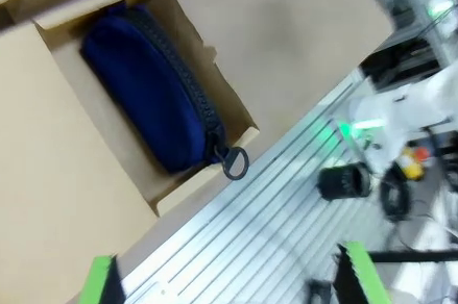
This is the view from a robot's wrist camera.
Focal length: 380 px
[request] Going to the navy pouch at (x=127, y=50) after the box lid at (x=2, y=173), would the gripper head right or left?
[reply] Right.
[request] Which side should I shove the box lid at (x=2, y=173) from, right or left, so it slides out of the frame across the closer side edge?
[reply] Right.
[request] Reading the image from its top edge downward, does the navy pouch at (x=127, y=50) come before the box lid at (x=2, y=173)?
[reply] Yes.
